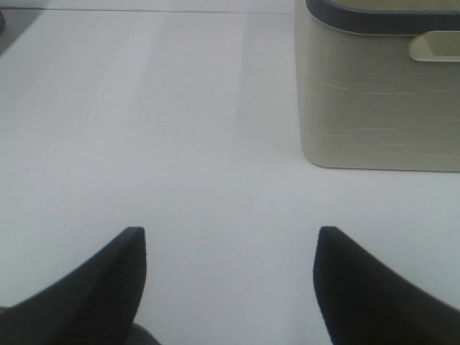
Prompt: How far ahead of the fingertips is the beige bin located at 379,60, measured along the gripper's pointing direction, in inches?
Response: 8 inches

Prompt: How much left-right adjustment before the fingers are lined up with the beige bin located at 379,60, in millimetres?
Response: right: 125 millimetres

